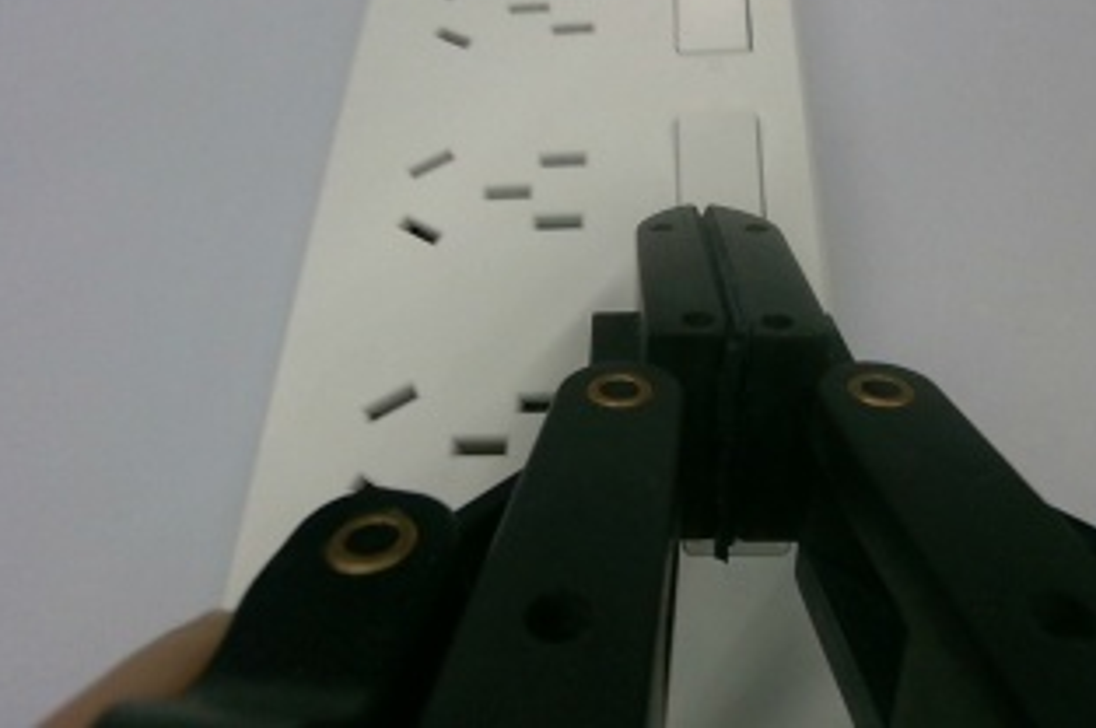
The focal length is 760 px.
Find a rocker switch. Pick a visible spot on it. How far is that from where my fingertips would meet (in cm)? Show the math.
Where the fingertips would meet: at (715, 321), depth ≈ 11.2 cm
Rocker switch: at (719, 162), depth ≈ 12.9 cm
Ahead = object depth - fingertip depth = 12.9 - 11.2 = 1.7 cm
Right of the fingertips ≈ 0.2 cm
Down from the fingertips ≈ -2.7 cm
Distance = √(ahead² + right² + down²) = √(1.7² + 0.2² + (-2.7)²) = 3.2 cm
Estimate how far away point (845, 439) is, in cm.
7.1
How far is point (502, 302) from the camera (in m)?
0.122
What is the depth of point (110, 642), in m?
0.124
